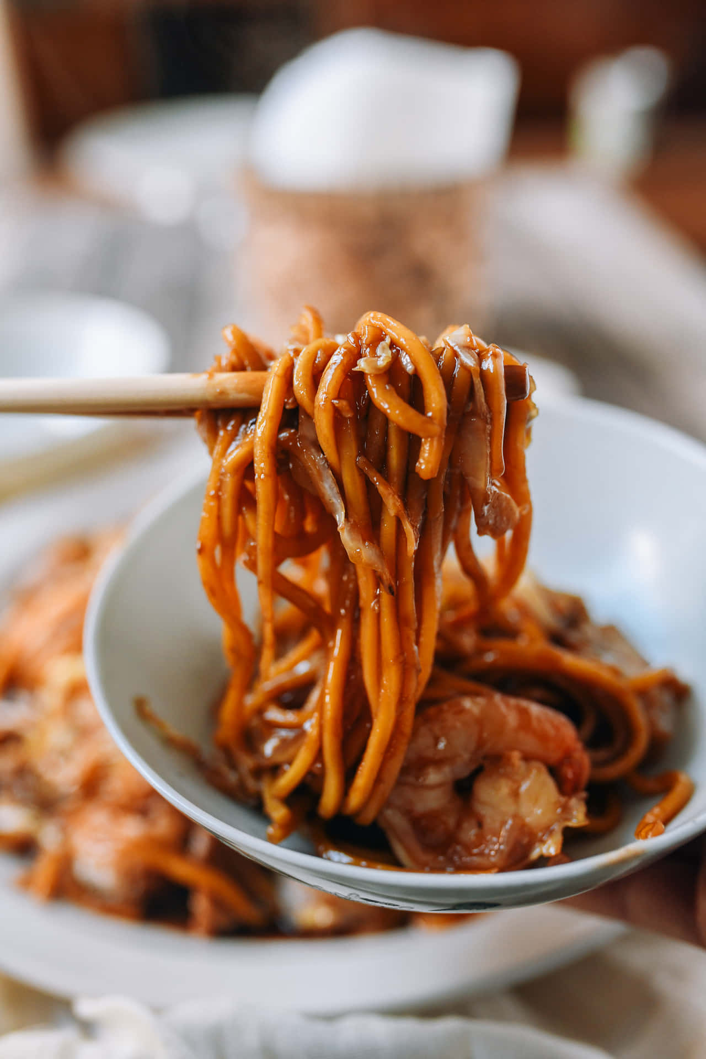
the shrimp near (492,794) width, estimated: 2 inches
